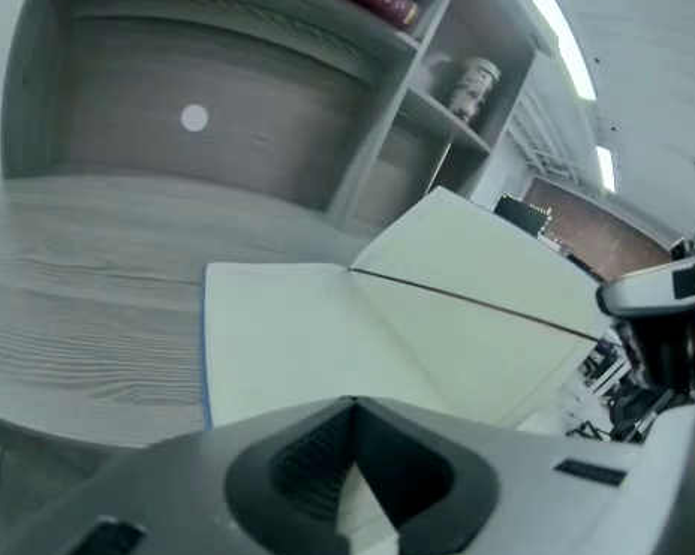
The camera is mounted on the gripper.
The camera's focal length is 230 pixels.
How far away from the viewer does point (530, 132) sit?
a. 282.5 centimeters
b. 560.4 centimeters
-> a.
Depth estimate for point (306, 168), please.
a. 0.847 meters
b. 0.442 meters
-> b.
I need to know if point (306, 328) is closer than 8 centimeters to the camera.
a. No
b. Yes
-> a.
